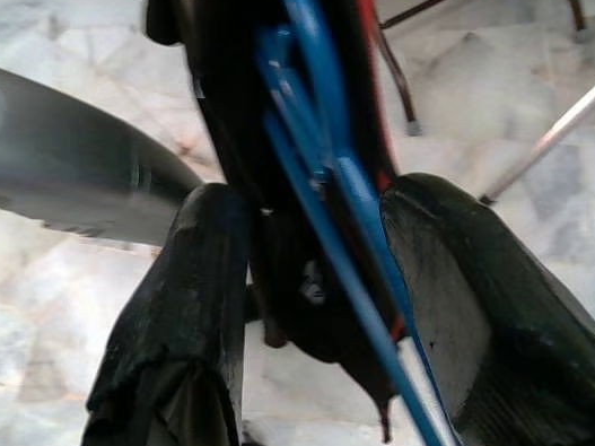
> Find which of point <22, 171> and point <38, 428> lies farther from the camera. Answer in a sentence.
Point <38, 428> is deeper.
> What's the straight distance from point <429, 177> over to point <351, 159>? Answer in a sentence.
My estimate is 0.039 m.
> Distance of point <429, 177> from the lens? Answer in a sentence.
It's 0.094 m away.
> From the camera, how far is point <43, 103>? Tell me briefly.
0.281 m, roughly.
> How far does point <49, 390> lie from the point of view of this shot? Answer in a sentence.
I'd say 0.793 m.
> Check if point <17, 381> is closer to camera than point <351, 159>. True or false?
False
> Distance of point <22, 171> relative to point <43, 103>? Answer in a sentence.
It comes to 0.046 m.
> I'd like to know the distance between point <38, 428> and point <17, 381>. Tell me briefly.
Roughly 0.101 m.
